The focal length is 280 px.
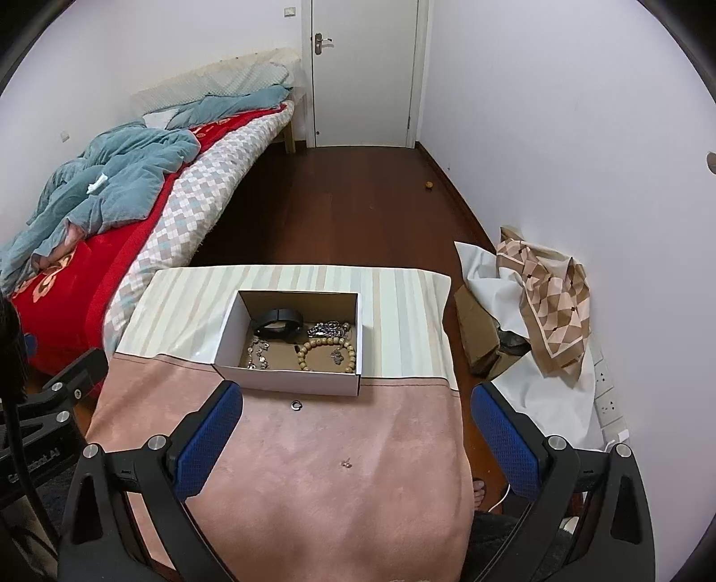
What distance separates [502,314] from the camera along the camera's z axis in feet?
2.422

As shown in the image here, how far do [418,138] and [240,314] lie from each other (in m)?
2.350

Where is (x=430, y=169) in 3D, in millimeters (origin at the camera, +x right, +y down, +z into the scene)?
(562, -1017, 1857)

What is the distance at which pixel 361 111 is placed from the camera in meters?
1.865

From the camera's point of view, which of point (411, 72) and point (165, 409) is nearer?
point (165, 409)

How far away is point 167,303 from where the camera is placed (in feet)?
1.444

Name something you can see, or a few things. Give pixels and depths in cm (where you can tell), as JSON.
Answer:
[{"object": "small silver ring", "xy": [296, 405]}, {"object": "white cardboard box", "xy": [287, 382], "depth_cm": 31.9}, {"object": "tiny stud", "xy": [346, 464], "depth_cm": 29.3}, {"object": "wooden bead bracelet", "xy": [329, 355]}, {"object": "closed door", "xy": [363, 72], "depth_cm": 158.3}, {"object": "black band", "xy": [279, 323]}]

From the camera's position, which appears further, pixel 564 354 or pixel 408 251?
pixel 408 251

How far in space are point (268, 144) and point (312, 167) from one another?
670mm

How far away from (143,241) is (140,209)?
122mm

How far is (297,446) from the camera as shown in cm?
30.5

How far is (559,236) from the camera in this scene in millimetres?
691

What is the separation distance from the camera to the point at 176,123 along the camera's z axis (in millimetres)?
1361

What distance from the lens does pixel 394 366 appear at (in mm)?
381

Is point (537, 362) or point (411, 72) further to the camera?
point (411, 72)

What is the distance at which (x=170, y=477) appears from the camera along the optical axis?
54 mm

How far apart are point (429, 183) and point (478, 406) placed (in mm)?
1777

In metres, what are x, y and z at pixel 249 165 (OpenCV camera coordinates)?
(-0.444, -0.572, 0.980)
